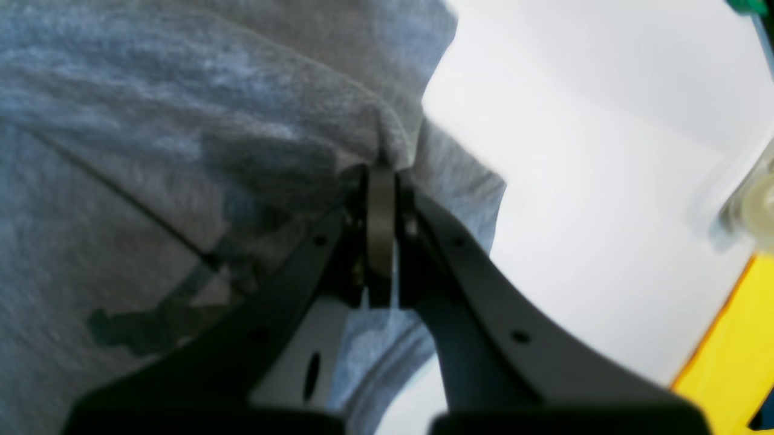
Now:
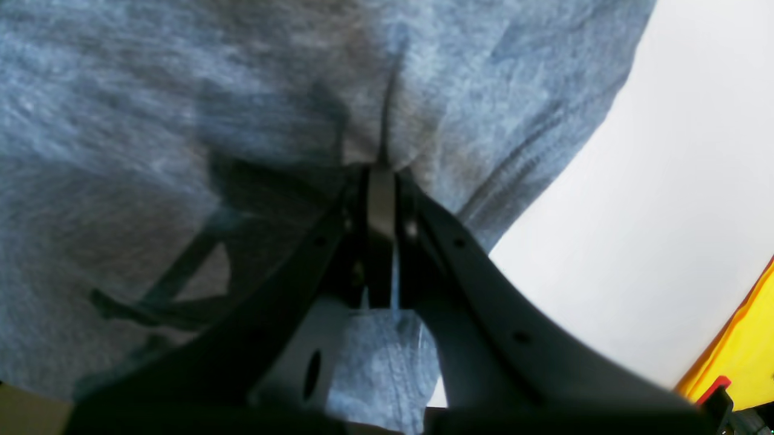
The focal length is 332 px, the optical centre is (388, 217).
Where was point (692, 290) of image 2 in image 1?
out of view
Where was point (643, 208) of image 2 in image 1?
hidden
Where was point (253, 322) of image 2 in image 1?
on the gripper
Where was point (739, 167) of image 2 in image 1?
hidden
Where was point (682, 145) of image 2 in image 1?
hidden
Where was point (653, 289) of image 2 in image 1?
out of view
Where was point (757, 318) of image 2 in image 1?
out of view
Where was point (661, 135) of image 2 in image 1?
hidden
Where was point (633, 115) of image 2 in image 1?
hidden
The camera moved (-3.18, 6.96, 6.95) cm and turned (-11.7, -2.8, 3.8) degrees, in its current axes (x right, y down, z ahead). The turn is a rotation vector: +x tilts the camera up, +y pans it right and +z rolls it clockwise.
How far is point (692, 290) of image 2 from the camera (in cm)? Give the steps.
Same point in image 1: out of view, so can't triangulate
Estimated depth ≈ 21.8 cm
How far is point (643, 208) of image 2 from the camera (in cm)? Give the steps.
Same point in image 1: hidden, so can't triangulate
Estimated depth ≈ 17.3 cm
